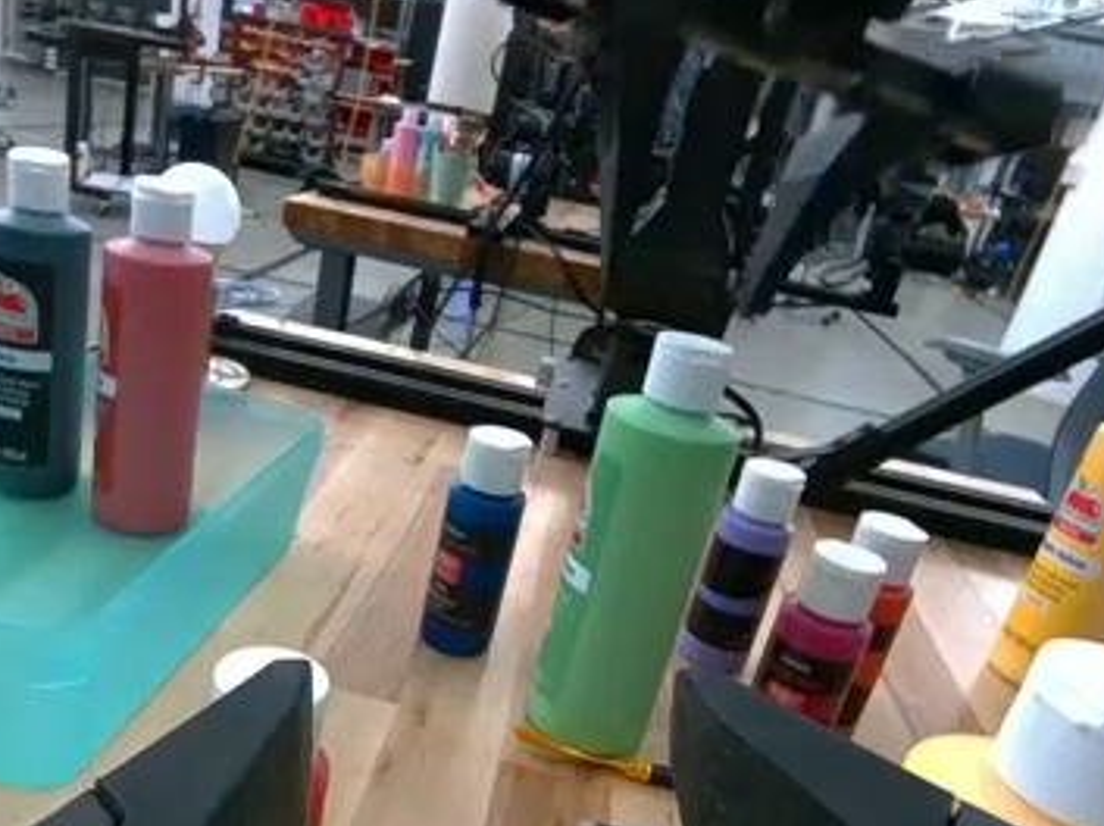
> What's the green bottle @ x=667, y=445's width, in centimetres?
About 4.5 cm.
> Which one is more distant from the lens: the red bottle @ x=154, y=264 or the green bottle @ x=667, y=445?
The red bottle.
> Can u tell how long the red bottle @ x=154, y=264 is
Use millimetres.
About 168 mm.
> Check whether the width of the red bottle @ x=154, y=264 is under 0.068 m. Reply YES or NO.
YES.
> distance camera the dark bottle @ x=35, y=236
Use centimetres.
About 46.2 cm.
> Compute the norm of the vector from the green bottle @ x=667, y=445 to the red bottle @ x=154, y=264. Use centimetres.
About 24.7 cm.
